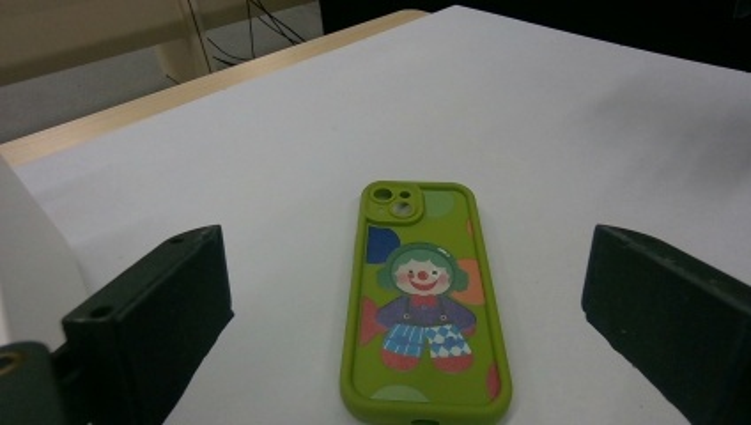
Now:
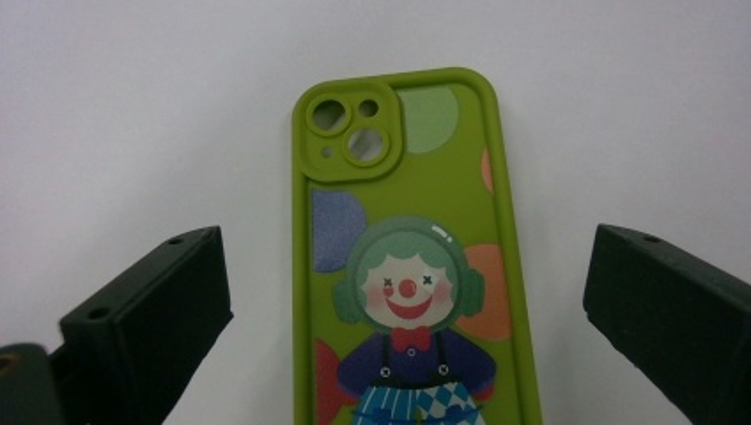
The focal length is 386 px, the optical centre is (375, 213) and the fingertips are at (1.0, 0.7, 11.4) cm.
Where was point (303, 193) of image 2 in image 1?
[364, 227]
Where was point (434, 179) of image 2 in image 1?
[440, 228]
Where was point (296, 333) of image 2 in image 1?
[352, 292]
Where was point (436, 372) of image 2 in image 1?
[438, 318]
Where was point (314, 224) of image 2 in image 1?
[369, 241]
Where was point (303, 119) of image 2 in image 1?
[368, 194]
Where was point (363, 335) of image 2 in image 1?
[394, 296]
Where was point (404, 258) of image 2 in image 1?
[421, 261]
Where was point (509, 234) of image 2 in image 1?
[482, 255]
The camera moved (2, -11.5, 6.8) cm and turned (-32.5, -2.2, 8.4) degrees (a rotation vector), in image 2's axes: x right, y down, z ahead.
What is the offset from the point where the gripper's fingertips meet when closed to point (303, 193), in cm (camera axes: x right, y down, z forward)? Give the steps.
Same point in image 1: (364, 227)
Lens distortion: small
With the camera's turn undone = (364, 227) rotated by (32.5, 2.2, -8.4) degrees = (363, -12)
Shift in y = -12 − 193 = -205 px
Pixels from centre = -12 − 213 = -225 px
Depth = (focal length × move down − pixels from centre × move ahead) / shift = (386 × (-11.5) − (-225) × 6.8) / (-205) = (-4439 − (-1530)) / (-205) = -2909 / (-205) = 14.2 cm
Right of the camera = (x − centre x) × depth / focal length = (303 − 375) × 14.2 / 386 = -2.6 cm
Down from the camera = (y − centre y) × depth / focal length = (193 − 213) × 14.2 / 386 = -0.7 cm
Offset = (right, down, depth) − fingertips = (-2.6, -0.7, 14.2) − (1.0, 0.7, 11.4) = (-3.6, -1.4, 2.8) cm
If I closed now, would that point be between the fingertips? no
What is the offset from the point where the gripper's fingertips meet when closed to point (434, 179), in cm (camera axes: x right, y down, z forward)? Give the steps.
Same point in image 1: (440, 228)
Lens distortion: small
With the camera's turn undone = (440, 228) rotated by (32.5, 2.2, -8.4) degrees = (451, -26)
Shift in y = -26 − 179 = -205 px
Pixels from centre = -26 − 213 = -239 px
Depth = (focal length × move down − pixels from centre × move ahead) / shift = (386 × (-11.5) − (-239) × 6.8) / (-205) = (-4439 − (-1625.2)) / (-205) = -2813.8 / (-205) = 13.7 cm
Right of the camera = (x − centre x) × depth / focal length = (434 − 375) × 13.7 / 386 = 2.1 cm
Down from the camera = (y − centre y) × depth / focal length = (179 − 213) × 13.7 / 386 = -1.2 cm
Offset = (right, down, depth) − fingertips = (2.1, -1.2, 13.7) − (1.0, 0.7, 11.4) = (1.1, -1.9, 2.3) cm
If I closed now, would that point be between the fingertips? no
